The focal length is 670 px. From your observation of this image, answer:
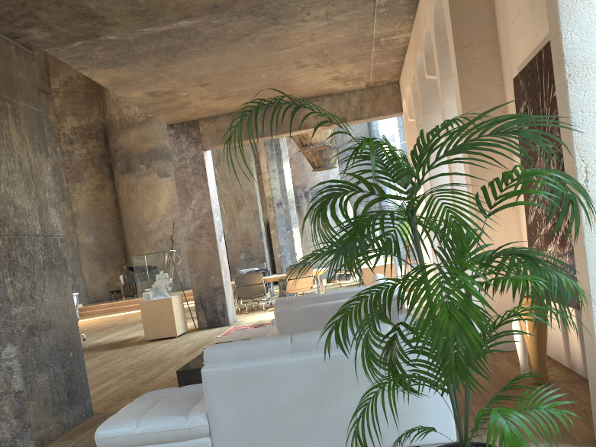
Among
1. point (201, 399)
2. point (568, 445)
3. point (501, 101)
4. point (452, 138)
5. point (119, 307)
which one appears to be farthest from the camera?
point (119, 307)

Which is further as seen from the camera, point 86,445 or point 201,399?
point 86,445

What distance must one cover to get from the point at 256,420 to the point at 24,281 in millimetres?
2464

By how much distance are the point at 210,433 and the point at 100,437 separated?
65 cm

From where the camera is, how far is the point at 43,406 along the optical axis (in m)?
5.01

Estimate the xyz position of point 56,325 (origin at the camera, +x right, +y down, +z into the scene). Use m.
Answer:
(-2.03, 0.85, 5.47)

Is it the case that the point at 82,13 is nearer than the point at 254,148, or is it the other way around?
the point at 82,13

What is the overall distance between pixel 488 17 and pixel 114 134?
23.0 meters

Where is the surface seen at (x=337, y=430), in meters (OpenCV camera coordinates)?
(0.22, 1.14, 3.61)

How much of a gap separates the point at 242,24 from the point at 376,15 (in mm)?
1678

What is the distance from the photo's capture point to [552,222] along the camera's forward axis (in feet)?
16.1

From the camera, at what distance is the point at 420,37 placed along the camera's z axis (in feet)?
28.3

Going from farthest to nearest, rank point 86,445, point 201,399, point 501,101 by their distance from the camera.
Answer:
point 501,101, point 86,445, point 201,399

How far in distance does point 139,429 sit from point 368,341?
163 cm

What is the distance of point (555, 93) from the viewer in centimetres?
462

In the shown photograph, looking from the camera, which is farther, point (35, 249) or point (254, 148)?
point (254, 148)

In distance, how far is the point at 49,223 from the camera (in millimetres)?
5723

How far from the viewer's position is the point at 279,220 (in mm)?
18571

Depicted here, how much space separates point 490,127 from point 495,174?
150 inches

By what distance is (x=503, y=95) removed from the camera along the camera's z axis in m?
6.25

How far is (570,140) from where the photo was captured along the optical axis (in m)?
3.38

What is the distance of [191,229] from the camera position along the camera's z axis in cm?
1253

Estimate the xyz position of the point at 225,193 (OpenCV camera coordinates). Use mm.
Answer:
(-2102, -855, 19557)
